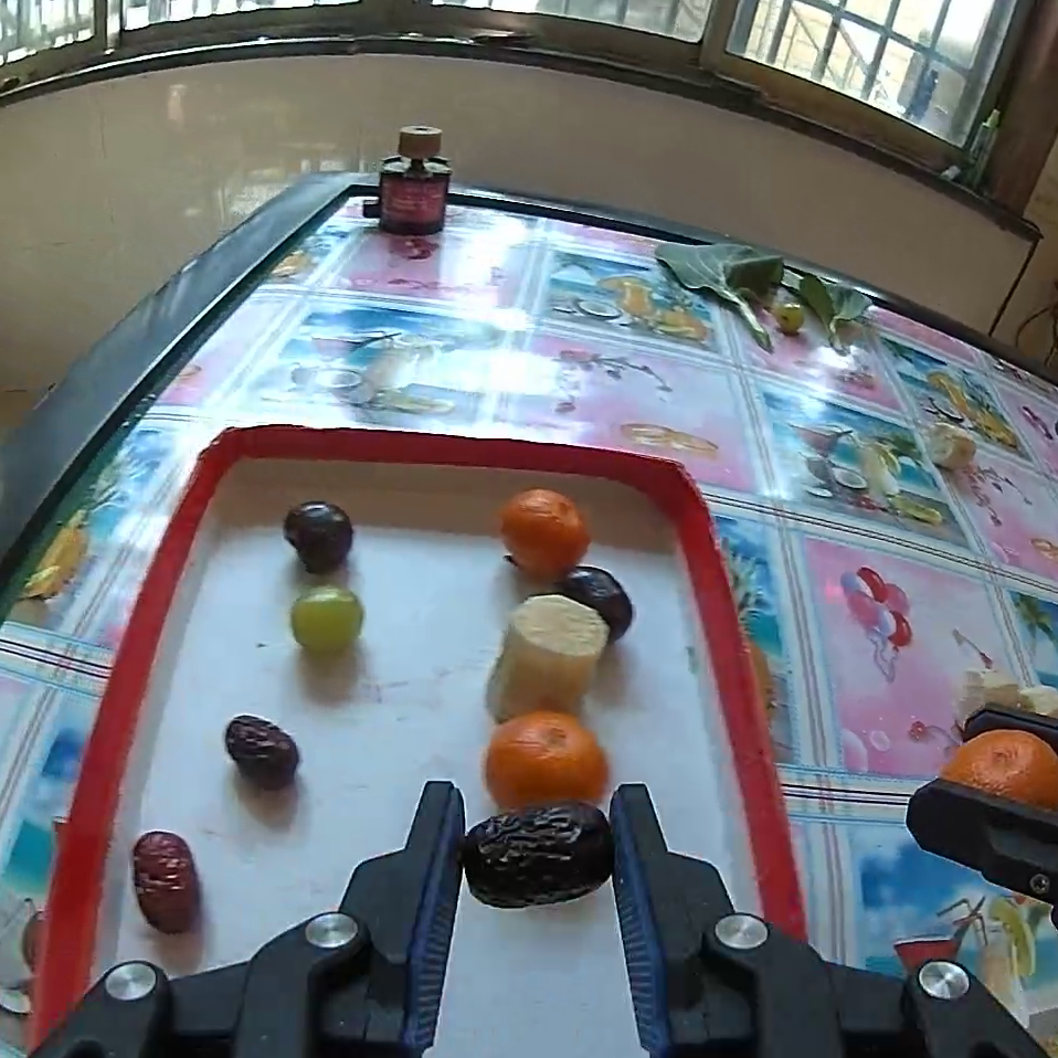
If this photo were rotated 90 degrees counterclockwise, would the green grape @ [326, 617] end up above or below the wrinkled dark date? Below.
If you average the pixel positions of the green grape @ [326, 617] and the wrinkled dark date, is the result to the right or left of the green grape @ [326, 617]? Right.
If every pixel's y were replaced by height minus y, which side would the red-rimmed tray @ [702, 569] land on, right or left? Right.
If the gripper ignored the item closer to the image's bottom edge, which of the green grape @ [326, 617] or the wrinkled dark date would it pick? The green grape.
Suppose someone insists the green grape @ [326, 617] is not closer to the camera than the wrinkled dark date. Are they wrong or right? Right.
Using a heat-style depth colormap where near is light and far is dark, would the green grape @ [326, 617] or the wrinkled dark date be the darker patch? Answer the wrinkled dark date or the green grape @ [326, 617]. The green grape.
